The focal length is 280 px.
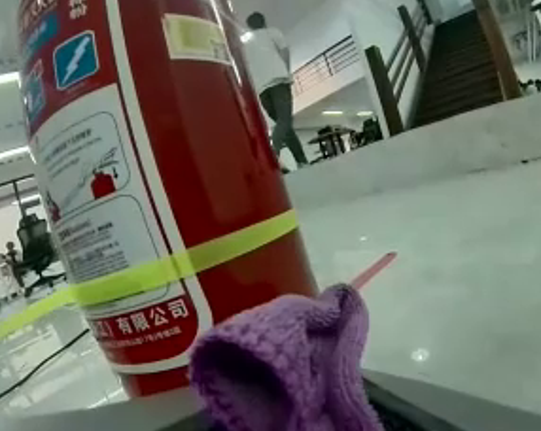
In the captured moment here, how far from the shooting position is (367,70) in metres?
3.155

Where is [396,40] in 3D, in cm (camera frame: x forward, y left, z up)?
(385.1, -189.5, 281.8)

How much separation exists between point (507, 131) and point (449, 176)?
0.361m

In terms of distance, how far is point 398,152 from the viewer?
141.9 cm

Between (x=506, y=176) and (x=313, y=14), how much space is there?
875.8 cm

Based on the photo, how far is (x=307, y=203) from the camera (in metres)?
2.051

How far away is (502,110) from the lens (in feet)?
3.163

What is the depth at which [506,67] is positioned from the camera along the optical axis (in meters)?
2.085

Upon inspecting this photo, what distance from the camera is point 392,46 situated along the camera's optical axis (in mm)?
3658

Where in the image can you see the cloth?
(288, 405)

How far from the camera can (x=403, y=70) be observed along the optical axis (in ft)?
12.034

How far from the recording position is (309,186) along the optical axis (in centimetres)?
199.0

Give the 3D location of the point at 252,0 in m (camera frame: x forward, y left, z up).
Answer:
(6.513, 0.631, 5.535)

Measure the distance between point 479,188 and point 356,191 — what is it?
3.077ft
